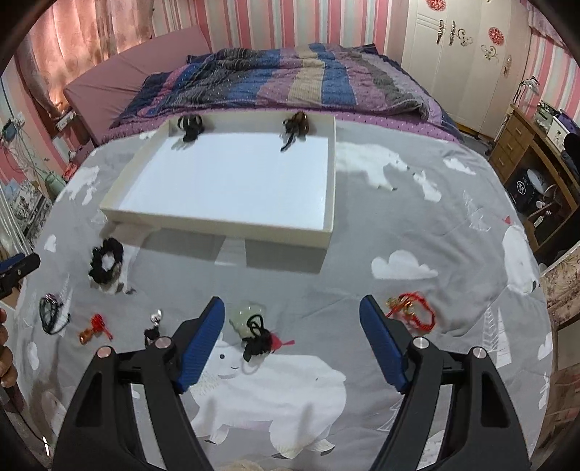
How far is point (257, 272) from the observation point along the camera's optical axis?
225 millimetres

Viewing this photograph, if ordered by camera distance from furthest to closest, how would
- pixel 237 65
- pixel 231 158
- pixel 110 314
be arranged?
pixel 237 65 > pixel 231 158 > pixel 110 314

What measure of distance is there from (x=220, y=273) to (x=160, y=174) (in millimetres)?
222

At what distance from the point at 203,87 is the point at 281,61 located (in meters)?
0.59

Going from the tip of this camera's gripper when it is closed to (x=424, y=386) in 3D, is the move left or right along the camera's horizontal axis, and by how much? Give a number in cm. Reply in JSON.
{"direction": "right", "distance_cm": 4.1}

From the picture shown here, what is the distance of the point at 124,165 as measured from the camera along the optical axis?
0.34 m

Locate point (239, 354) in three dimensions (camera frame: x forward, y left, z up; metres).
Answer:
(0.182, 0.047, -0.107)

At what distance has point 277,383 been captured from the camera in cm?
16.7

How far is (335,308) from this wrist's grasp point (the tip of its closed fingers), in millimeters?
92

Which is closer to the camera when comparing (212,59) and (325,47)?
(212,59)

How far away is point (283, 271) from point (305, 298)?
0.04 m

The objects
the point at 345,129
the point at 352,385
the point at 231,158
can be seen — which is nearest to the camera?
the point at 352,385

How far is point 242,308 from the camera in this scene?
0.20m

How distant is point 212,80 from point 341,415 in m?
1.69

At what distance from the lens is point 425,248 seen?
23.3 cm

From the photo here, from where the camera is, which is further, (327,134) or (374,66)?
(374,66)

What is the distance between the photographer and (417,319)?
184 mm

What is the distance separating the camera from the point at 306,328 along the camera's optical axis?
0.640 feet

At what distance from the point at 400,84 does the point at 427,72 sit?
1027mm

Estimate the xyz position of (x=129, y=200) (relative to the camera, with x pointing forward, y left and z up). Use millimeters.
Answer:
(288, 258, 60)

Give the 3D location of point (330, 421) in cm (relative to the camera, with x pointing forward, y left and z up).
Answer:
(14.6, -3.5, -16.2)

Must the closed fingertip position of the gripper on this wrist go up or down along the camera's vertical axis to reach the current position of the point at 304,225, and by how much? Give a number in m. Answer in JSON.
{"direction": "up", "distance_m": 0.051}

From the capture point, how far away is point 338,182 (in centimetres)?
29.0

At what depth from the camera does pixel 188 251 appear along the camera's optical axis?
0.24 meters

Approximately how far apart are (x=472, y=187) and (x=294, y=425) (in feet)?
1.41

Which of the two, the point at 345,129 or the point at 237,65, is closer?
the point at 345,129

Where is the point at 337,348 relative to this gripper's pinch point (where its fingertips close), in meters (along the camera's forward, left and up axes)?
(0.054, -0.042, -0.064)
